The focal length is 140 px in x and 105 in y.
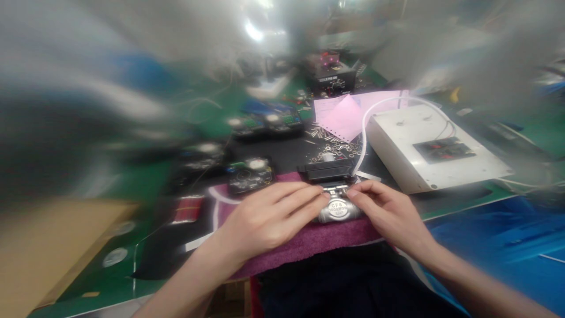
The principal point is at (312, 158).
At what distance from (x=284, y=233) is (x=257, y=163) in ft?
0.49

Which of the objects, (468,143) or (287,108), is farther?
(287,108)

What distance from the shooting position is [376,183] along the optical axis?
20.5 cm

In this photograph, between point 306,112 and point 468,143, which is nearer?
point 468,143

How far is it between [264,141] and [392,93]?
37.2 cm

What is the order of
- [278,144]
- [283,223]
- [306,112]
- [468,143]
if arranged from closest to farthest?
[283,223]
[468,143]
[278,144]
[306,112]

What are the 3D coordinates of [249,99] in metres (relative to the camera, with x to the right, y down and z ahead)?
(-0.215, -0.270, 0.475)

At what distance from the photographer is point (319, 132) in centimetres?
35.1

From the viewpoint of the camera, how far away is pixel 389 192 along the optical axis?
0.19 meters

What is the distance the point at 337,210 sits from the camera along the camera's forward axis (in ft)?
0.63

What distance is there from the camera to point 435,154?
206mm

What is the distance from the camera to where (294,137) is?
13.83 inches

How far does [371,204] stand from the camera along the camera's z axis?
17.4cm

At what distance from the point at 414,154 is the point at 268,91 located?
1.623 ft

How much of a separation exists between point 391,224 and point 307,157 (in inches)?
8.60

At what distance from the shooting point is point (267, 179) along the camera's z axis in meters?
0.24

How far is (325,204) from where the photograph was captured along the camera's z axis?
0.18 meters

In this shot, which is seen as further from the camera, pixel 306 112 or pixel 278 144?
pixel 306 112

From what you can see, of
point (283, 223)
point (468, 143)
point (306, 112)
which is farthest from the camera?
point (306, 112)

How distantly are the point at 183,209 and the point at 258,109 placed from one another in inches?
14.48

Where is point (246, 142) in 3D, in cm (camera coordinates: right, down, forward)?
(-17.0, -5.6, 35.6)

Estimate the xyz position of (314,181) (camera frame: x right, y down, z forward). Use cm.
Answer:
(0.3, 4.6, 21.6)

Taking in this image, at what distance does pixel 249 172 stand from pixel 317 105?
29.0 cm
